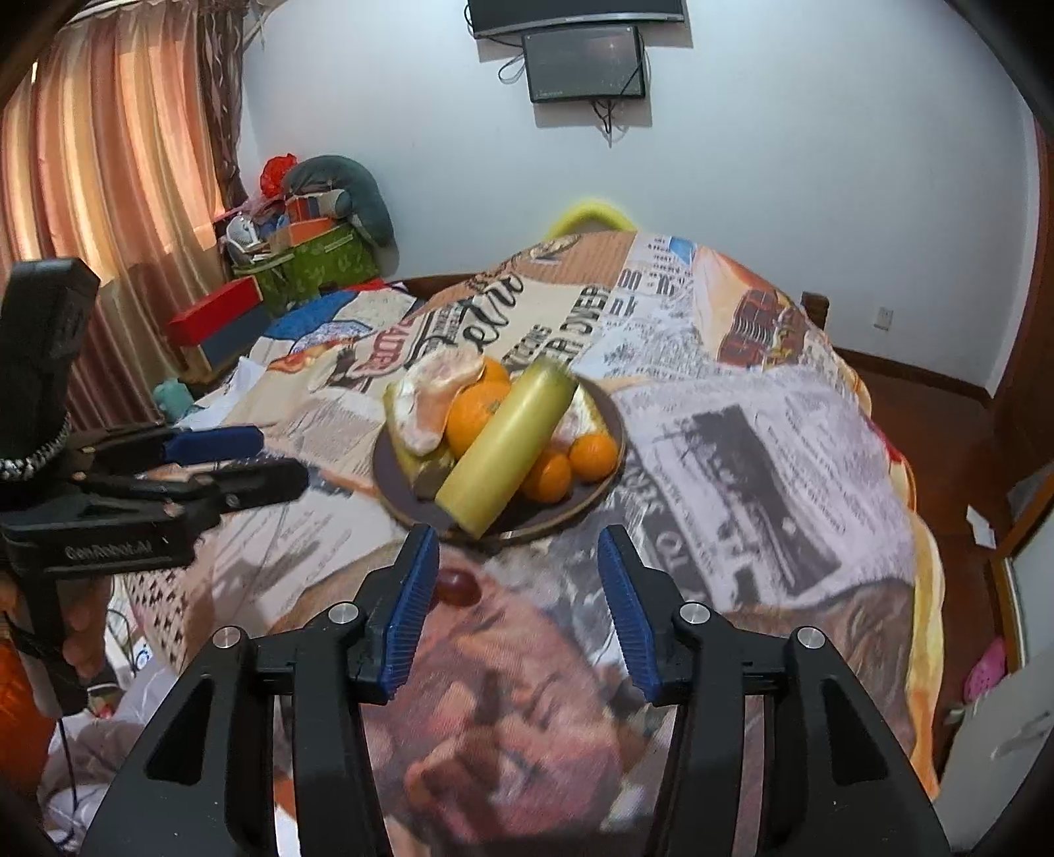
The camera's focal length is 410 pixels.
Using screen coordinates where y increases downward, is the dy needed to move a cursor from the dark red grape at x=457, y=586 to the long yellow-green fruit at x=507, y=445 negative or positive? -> negative
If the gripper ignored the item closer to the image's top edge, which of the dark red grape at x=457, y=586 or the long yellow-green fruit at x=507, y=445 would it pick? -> the dark red grape
